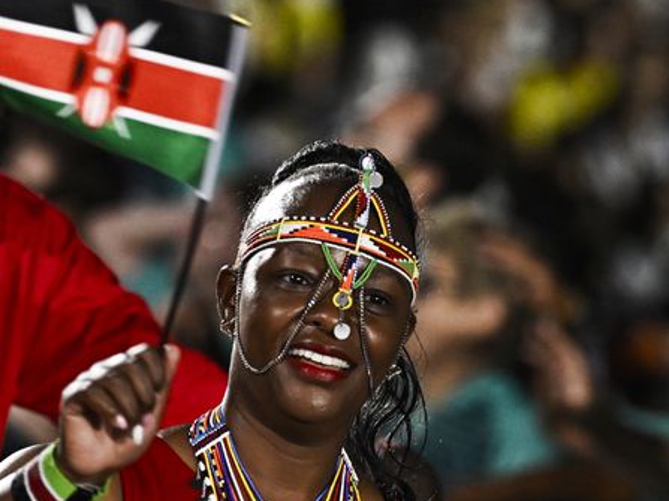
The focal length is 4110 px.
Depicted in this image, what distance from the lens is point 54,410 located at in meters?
6.69

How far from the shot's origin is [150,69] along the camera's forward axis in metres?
5.78

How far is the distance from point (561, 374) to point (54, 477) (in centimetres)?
618

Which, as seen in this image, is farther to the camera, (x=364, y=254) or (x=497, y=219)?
(x=497, y=219)

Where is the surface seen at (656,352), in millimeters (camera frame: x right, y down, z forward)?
(1251, 396, 15997)

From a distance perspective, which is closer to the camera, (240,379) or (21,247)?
(240,379)

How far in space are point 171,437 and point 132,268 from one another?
22.9 ft

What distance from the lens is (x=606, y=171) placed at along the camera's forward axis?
78.1 feet

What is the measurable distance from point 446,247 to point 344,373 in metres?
5.35

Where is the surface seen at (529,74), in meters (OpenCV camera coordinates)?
(1.12, -1.02, 23.65)

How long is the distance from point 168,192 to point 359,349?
9328 millimetres

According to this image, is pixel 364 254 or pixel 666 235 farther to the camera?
pixel 666 235

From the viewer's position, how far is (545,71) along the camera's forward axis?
78.0 ft

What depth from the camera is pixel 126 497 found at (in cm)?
504

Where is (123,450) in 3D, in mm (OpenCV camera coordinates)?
(-227, 216, 4422)

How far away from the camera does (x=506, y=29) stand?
23.5m

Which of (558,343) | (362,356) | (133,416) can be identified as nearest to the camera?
(133,416)

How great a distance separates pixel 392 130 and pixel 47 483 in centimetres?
784

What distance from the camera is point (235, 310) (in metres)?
5.46

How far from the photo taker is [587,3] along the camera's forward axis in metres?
24.9

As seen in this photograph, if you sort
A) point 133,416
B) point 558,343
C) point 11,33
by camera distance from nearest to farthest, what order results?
point 133,416 < point 11,33 < point 558,343

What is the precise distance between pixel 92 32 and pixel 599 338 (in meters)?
11.5

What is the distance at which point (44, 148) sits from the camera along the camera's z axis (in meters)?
12.7
